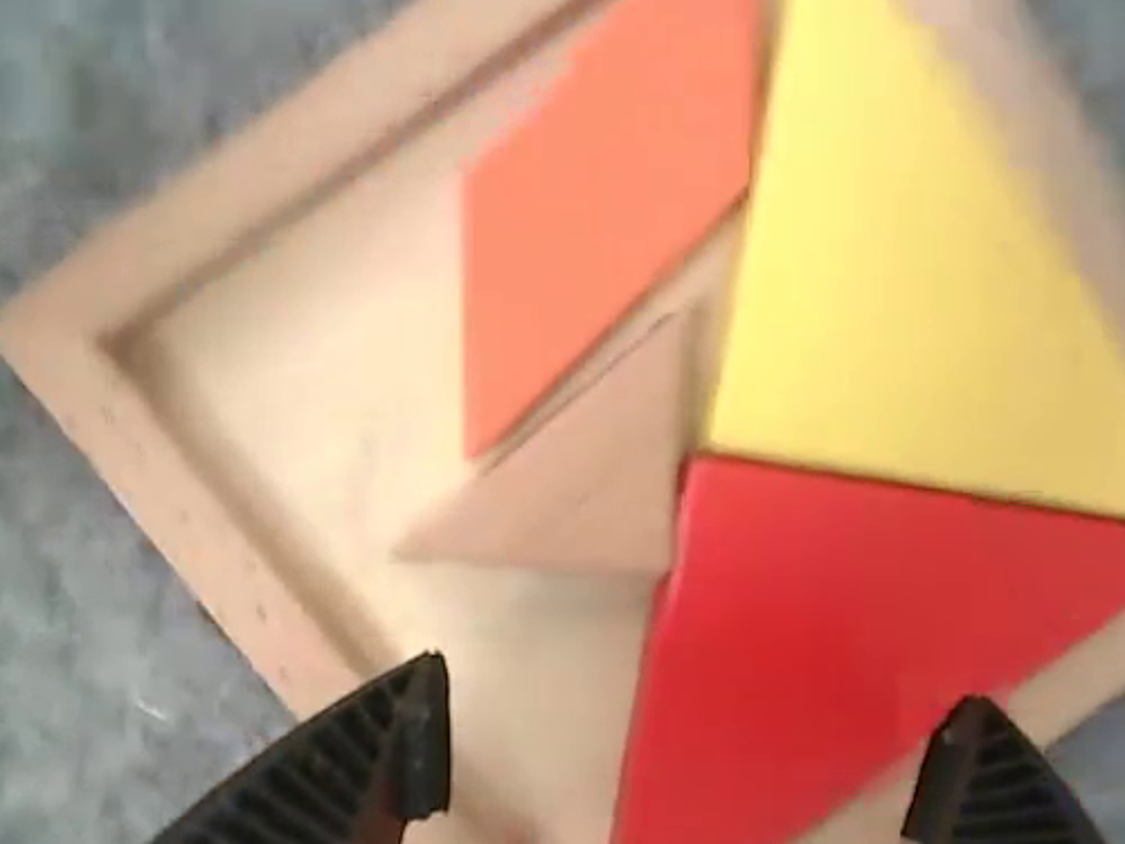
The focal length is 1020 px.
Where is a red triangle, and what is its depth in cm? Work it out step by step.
Pixel: (842, 667)
Opposite edges: (702, 456), (906, 753)
Span in the image = √((906 - 702)² + (753 - 456)²) = 360 px
Physical span ≈ 4.8 cm
Distance from the camera = focal length · physical span / span in the image = 1020 · 4.8 / 360 = 13.6 cm
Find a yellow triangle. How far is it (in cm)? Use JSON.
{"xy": [910, 284], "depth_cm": 12.7}
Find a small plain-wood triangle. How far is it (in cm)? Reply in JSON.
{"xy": [572, 496], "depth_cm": 13.1}
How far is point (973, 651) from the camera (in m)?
0.134
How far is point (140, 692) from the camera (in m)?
0.139
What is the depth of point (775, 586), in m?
0.131
